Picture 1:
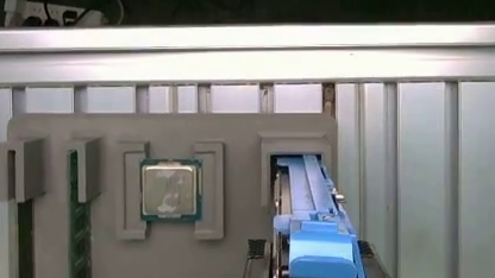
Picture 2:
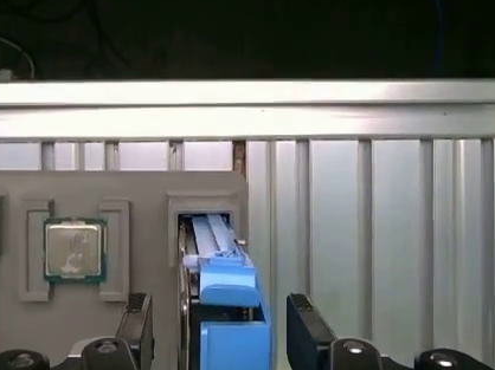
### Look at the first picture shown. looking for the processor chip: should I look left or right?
left

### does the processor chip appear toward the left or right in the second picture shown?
left

